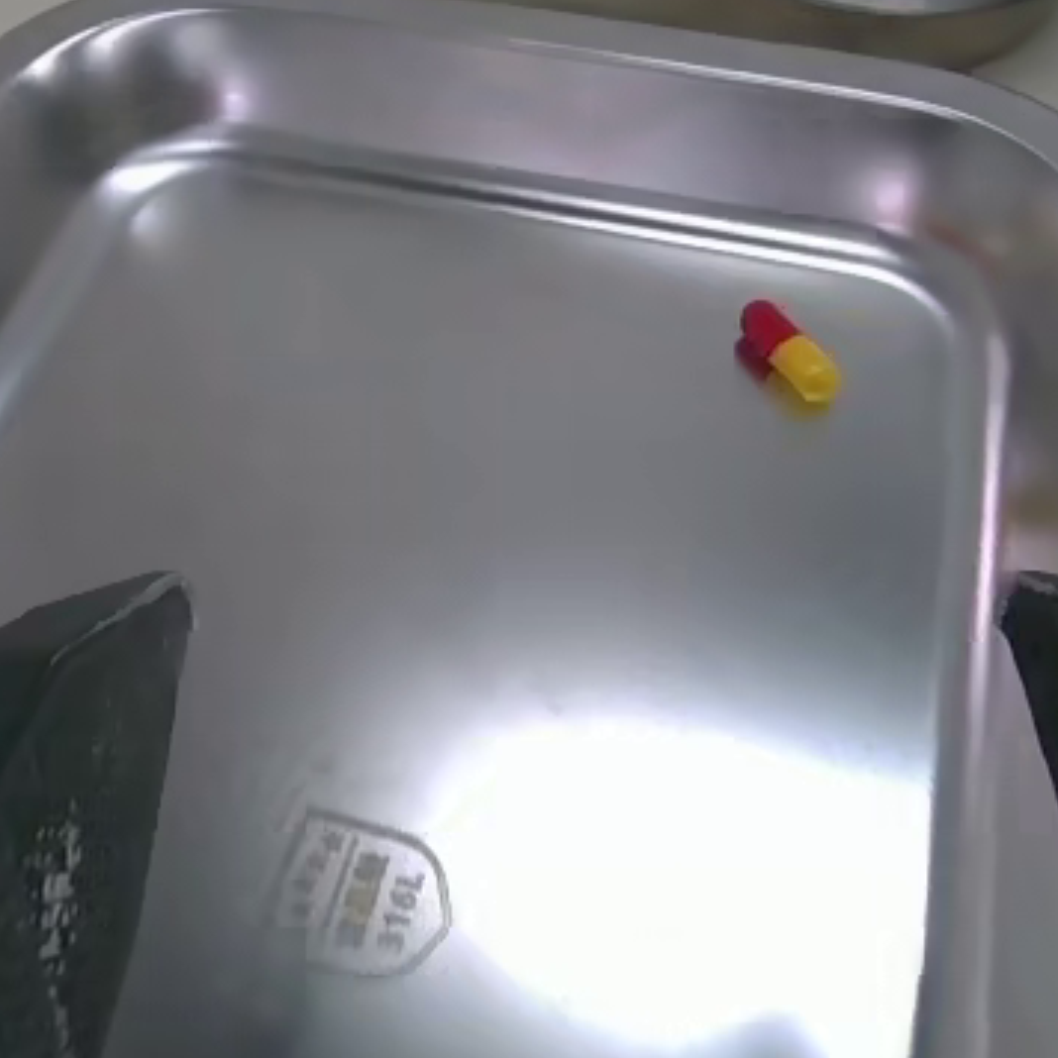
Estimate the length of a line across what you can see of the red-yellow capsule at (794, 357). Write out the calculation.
Actual size ≈ 2.1 cm
Edge pixels: (744, 311), (833, 394)
Size in the image = √((833 − 744)² + (394 − 311)²) = 122 px
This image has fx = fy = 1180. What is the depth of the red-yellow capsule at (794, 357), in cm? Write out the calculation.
Depth = focal length × actual size / size in the image = 1180 × 2.1 / 122 = 20.3 cm
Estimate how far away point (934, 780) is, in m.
0.161
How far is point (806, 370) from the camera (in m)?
0.196
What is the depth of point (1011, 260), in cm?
19.9
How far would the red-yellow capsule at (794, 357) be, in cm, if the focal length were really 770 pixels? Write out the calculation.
Depth = focal length × actual size / size in the image = 770 × 2.1 / 122 = 13.3 cm
